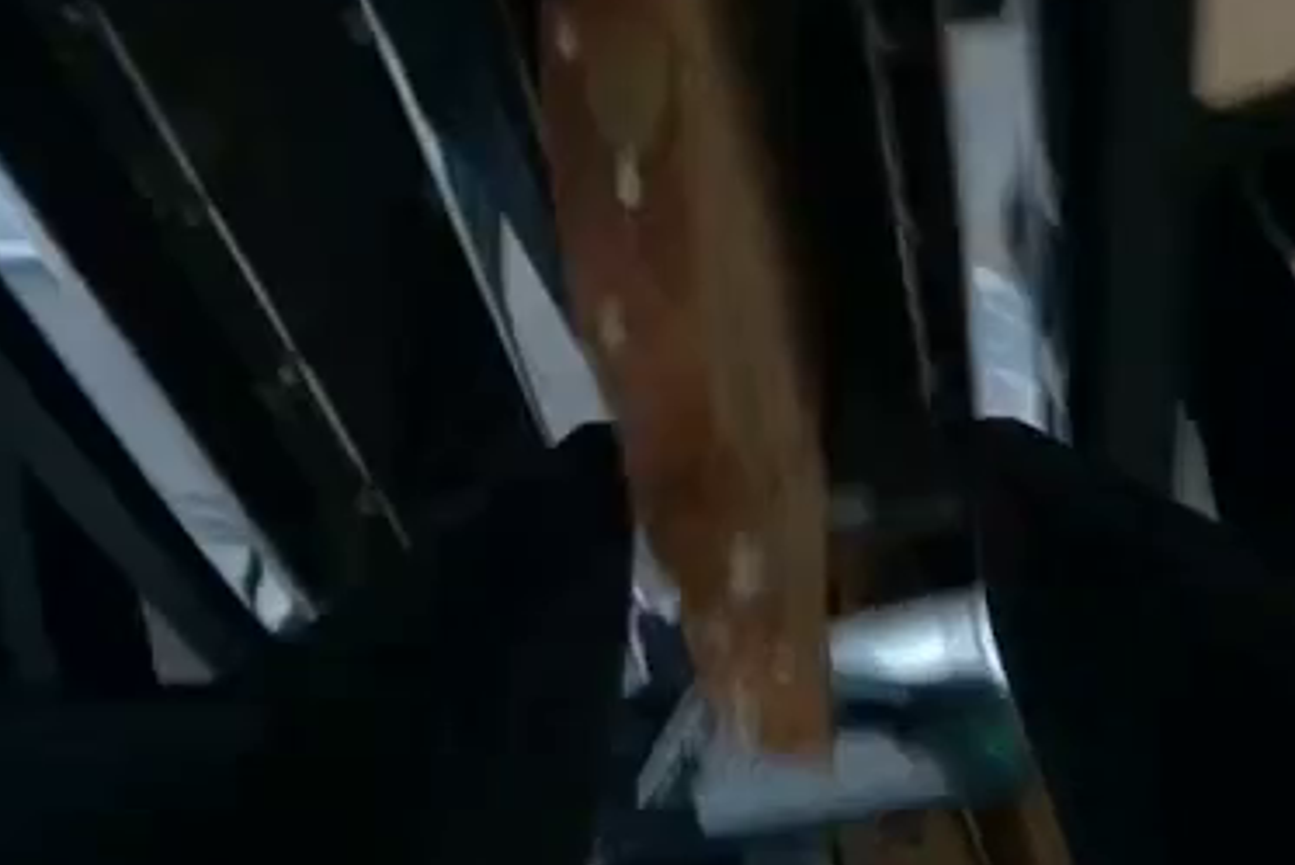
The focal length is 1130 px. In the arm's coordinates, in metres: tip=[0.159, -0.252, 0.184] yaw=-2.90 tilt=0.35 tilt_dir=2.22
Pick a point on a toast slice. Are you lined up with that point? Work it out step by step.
Toast slice: pixel (675, 234)
Spot straight below the gripper: (809, 438)
Gap right in the image: about -0.013 m
Gap up in the image: about 0.026 m
Image right, in the arm's axes = (cos(yaw), sin(yaw)) = (cos(-2.90), sin(-2.90)) = (-0.971, -0.239)
Image up, in the arm's axes = (-sin(yaw), cos(yaw)) = (0.239, -0.971)
Move = gap right * image right + gap up * image up = -0.013 * (-0.971, -0.239) + 0.026 * (0.239, -0.971) = (0.019, -0.022) m
New position = tip + move = (0.159, -0.252) + (0.019, -0.022) = (0.178, -0.274) m
Length of the move = sqrt(0.019^2 + (-0.022)^2) = 0.029 m
Lined up (within 0.02 m)? 0.029 >= 0.02, so no
